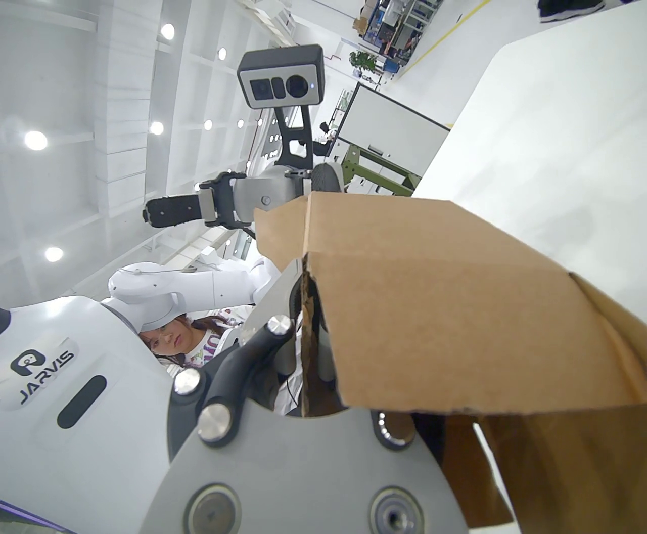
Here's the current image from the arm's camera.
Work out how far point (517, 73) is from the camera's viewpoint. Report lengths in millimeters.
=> 333 millimeters
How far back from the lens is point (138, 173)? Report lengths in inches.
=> 157.3 inches
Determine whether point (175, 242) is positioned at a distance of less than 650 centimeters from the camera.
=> yep
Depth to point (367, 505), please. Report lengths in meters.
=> 0.043 meters
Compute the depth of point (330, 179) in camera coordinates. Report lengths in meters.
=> 0.156 meters
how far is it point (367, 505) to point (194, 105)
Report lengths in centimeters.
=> 562.1 centimeters
